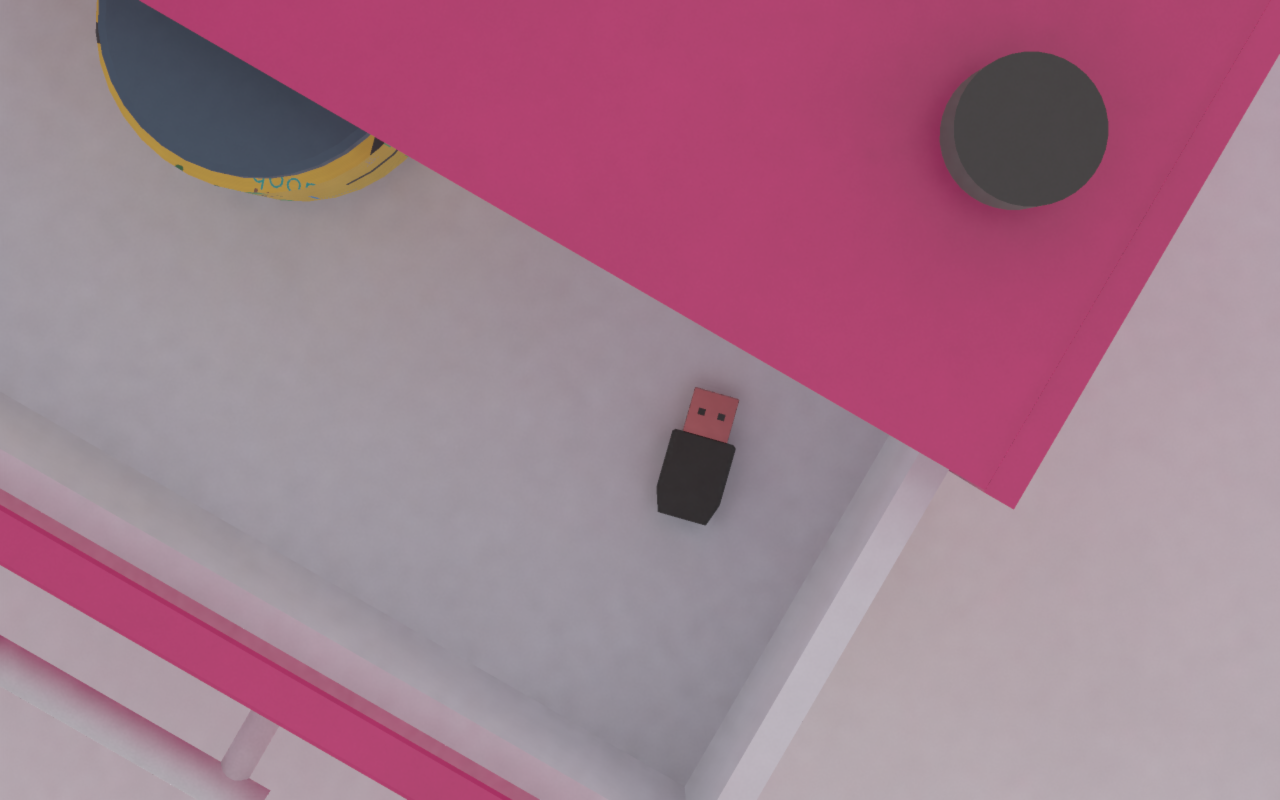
Along the camera's viewing axis, the cylinder near column 1024, row 131 is 79.1 cm out.
distance from the cylinder near column 1024, row 131 to the plug near column 698, row 459 is roughly 19.6 cm
Relative to the camera, the plug near column 698, row 459 sits at a depth of 96.1 cm.
Measured point to point, the surface at column 378, row 326 and the surface at column 650, row 711 are 12.3 cm apart.
The Euclidean distance from the surface at column 924, row 691 to the surface at column 19, row 166 measures 54.3 cm.
Of the surface at column 650, row 711 and the surface at column 158, row 652, the one farther from the camera is the surface at column 650, row 711.
In this image, the depth of the surface at column 378, row 326 is roughly 96.8 cm.
Along the camera's viewing axis, the surface at column 543, row 259 is 96.7 cm out.
